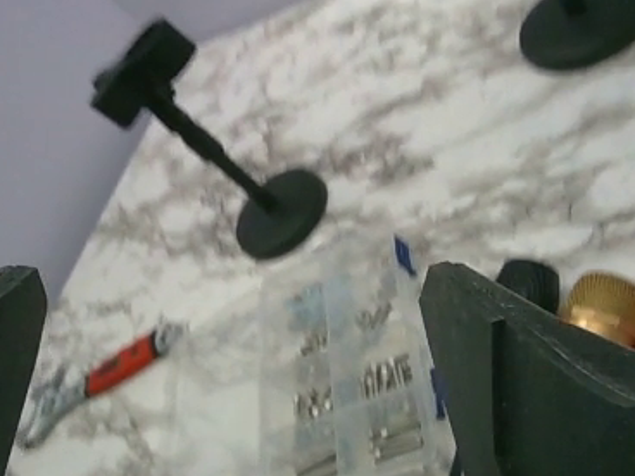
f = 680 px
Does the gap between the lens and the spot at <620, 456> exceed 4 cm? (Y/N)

Y

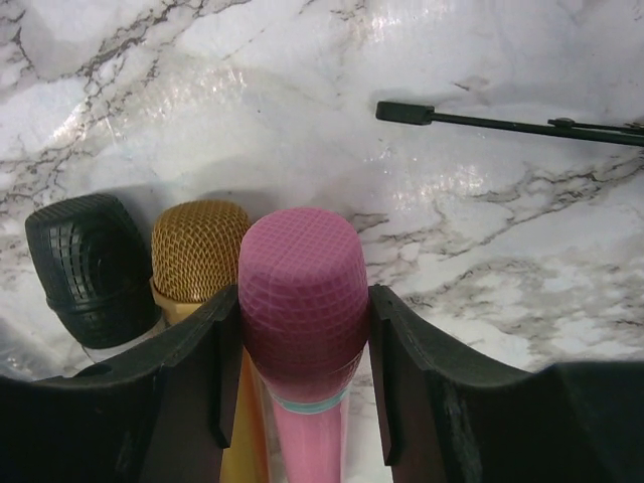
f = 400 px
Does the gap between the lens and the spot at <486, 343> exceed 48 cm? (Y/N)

N

